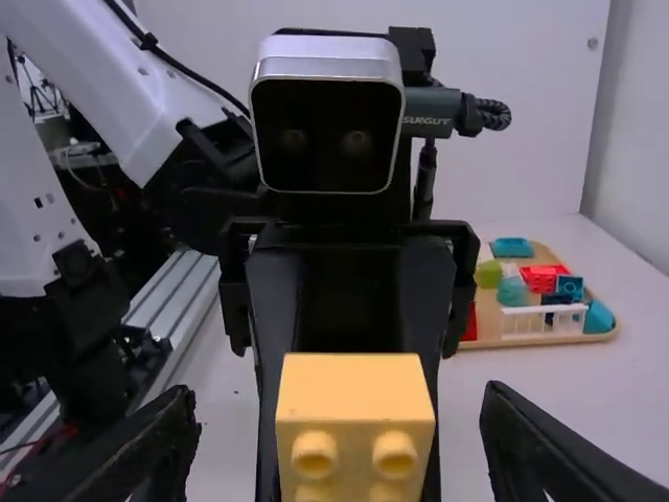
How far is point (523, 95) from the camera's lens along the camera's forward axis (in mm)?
710

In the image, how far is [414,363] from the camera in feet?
0.30

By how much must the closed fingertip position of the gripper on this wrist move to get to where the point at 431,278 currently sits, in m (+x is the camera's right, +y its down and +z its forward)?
(0.031, -0.027, 0.040)

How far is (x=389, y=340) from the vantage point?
0.410 feet

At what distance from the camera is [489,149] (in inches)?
29.63

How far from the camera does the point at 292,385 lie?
0.09 meters

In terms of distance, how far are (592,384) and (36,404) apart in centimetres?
58.0

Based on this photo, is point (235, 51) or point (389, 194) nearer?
point (389, 194)

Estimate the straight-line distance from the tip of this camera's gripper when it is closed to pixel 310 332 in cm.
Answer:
3.7

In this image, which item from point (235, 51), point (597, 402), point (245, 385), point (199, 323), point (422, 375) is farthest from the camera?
point (235, 51)

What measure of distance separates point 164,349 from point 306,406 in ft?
1.48

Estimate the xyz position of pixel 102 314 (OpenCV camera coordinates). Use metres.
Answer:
(-0.204, 0.051, 0.357)

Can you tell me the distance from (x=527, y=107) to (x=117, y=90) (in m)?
0.69

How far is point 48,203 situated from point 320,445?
32.9cm

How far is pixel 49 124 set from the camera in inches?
63.75

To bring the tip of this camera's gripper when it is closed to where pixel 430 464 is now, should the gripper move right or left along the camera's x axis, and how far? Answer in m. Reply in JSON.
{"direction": "right", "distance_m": 0.022}

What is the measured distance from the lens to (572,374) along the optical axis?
0.43 meters

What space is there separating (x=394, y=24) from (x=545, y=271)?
0.46 m

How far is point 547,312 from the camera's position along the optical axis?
1.549 ft

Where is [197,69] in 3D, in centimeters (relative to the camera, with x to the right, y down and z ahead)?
(-23.9, -32.0, 70.0)

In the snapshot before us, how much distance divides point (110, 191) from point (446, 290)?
1.85 metres

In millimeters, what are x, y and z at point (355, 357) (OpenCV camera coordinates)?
(5, 23, 93)

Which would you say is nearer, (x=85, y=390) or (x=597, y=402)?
(x=85, y=390)

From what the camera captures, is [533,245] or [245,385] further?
[533,245]

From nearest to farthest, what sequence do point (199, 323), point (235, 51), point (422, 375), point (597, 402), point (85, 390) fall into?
point (422, 375)
point (85, 390)
point (597, 402)
point (199, 323)
point (235, 51)

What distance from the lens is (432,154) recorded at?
0.603ft

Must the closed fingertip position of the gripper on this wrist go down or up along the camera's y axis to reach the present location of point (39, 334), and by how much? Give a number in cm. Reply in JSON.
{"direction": "down", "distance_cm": 2.8}
